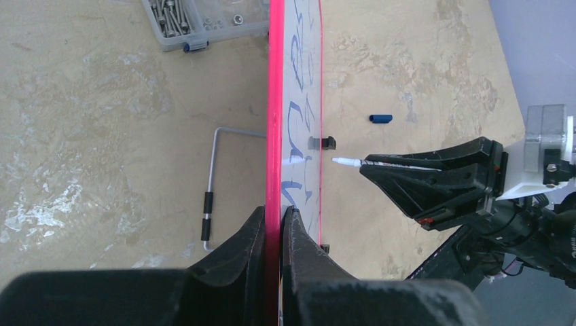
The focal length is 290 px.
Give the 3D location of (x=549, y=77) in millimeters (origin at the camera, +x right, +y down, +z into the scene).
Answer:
(564, -192, 632)

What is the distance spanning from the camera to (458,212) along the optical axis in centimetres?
27.9

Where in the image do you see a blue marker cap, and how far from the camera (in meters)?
(380, 118), 0.477 meters

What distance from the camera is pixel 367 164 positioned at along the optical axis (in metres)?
0.324

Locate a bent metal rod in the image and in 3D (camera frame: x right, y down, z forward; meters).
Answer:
[210,183], at (-0.101, 0.022, 0.361)

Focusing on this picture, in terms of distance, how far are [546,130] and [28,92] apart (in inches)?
17.89

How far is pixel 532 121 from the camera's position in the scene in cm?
21.8

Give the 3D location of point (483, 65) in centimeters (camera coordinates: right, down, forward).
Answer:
(41.6, -21.8, 62.8)

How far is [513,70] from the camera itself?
0.677m

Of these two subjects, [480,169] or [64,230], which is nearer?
[480,169]

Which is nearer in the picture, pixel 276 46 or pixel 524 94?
pixel 276 46

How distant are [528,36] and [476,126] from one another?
23.5cm

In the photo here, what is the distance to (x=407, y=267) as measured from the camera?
51.1cm

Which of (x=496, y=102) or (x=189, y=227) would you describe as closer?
(x=189, y=227)

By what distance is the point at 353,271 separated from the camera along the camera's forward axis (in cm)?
45.7

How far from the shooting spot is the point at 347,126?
458 millimetres

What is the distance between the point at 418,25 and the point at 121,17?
48.7cm

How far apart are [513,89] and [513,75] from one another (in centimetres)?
3.2

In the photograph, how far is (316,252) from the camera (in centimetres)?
8.8
